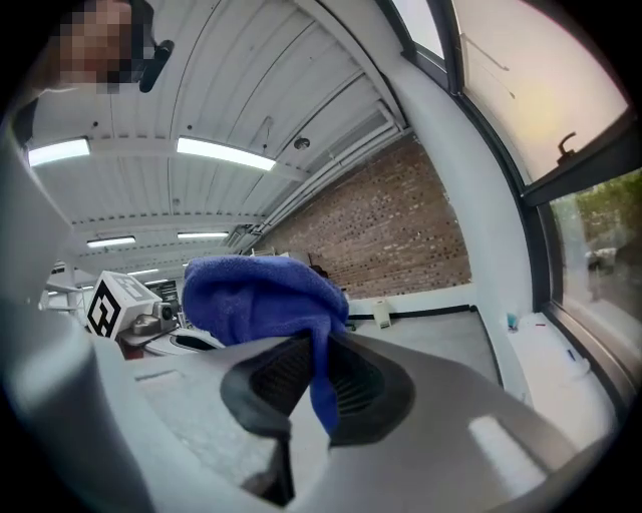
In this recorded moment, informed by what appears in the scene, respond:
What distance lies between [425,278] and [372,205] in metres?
1.32

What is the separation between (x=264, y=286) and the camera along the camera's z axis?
0.11 meters

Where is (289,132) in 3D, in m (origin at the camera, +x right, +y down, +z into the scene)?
(-0.466, -1.703, 1.728)

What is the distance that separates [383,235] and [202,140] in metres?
2.55

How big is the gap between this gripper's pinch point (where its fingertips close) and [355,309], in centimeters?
272.2

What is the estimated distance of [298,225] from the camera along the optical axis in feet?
11.19

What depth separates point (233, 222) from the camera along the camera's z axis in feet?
11.02

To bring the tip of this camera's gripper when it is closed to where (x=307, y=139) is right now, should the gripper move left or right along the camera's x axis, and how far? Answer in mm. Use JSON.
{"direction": "left", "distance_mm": 178}

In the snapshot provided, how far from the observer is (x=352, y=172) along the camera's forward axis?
2.38 metres

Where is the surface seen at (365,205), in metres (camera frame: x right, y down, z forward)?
(0.680, -0.799, 2.310)

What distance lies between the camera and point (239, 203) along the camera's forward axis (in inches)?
119.97

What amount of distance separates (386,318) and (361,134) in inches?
112.56

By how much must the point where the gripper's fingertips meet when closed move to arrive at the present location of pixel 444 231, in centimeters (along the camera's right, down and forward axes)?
(156.6, -35.8, 151.6)

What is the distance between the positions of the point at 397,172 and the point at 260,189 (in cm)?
254.7

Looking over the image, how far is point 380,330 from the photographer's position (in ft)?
6.31

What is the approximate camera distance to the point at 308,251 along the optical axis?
10.746 ft

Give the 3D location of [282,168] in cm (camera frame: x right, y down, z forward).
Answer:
(-68.0, -145.3, 227.9)

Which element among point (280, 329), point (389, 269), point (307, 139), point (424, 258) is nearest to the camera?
point (280, 329)

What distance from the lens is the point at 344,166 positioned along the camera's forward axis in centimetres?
225.5

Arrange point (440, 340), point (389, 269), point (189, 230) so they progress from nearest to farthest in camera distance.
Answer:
point (440, 340) → point (389, 269) → point (189, 230)

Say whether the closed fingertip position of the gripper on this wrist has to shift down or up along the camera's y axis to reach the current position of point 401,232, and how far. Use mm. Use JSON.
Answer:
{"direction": "up", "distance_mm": 377}

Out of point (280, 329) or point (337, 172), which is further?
point (337, 172)

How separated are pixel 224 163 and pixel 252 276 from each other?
267.4 cm

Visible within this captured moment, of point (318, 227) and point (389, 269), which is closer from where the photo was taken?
point (389, 269)

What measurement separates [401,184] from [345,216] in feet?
3.44

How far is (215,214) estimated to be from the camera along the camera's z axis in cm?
303.2

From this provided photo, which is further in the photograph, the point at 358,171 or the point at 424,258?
the point at 358,171
